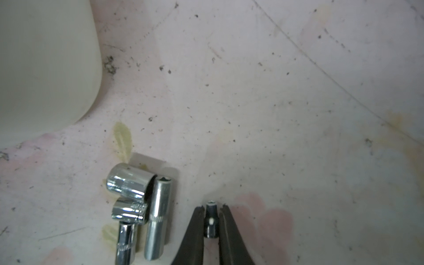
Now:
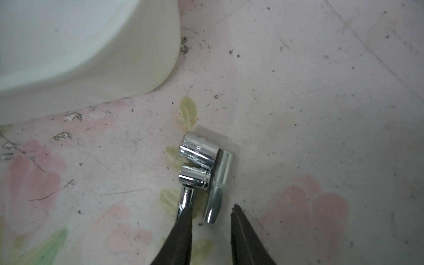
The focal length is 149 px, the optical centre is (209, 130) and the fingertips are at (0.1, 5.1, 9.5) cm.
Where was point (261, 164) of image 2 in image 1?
[203, 186]
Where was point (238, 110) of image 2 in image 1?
[175, 132]
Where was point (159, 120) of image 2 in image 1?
[93, 150]
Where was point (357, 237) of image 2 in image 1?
[304, 250]
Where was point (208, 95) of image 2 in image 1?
[141, 119]
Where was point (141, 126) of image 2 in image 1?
[74, 160]
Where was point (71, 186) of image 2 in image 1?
[6, 235]
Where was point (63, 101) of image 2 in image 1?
out of view
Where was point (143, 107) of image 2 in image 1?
[74, 138]
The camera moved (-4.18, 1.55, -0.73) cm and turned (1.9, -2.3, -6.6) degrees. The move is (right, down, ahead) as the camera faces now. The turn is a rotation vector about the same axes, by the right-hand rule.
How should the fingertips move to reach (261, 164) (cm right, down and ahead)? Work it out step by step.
In image 1: (203, 186)
Lens distortion: small
Without the rotation = (203, 186) rotated by (-1.9, 2.3, 6.6) degrees = (202, 191)
Parallax in x = 202 - 261 = -59 px
Pixels from centre = 202 - 209 = -7 px
Depth = (focal length · move right - pixels from centre · move ahead) / parallax = (149 · (-4.18) - (-7) · (-0.73)) / (-59) = (-622.82 - 5.11) / (-59) = -627.93 / (-59) = 10.6 cm
Right of the camera = (x - centre x) · depth / focal length = (261 - 209) · 10.6 / 149 = 3.7 cm
Down from the camera = (y - centre y) · depth / focal length = (164 - 130) · 10.6 / 149 = 2.4 cm
Offset = (right, down, depth) - fingertips = (3.7, 2.4, 10.6) - (0.1, 5.1, 9.5) = (3.6, -2.7, 1.1) cm
If I closed now, would that point be between the fingertips? no
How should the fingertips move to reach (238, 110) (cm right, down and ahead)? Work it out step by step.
In image 1: (175, 132)
Lens distortion: small
Without the rotation = (175, 132) rotated by (-1.9, 2.3, 6.6) degrees = (181, 133)
Parallax in x = 181 - 238 = -57 px
Pixels from centre = 181 - 209 = -28 px
Depth = (focal length · move right - pixels from centre · move ahead) / parallax = (149 · (-4.18) - (-28) · (-0.73)) / (-57) = (-622.82 - 20.44) / (-57) = -643.26 / (-57) = 11.3 cm
Right of the camera = (x - centre x) · depth / focal length = (238 - 209) · 11.3 / 149 = 2.2 cm
Down from the camera = (y - centre y) · depth / focal length = (110 - 130) · 11.3 / 149 = -1.5 cm
Offset = (right, down, depth) - fingertips = (2.2, -1.5, 11.3) - (0.1, 5.1, 9.5) = (2.1, -6.6, 1.8) cm
If I closed now, would that point be between the fingertips? no
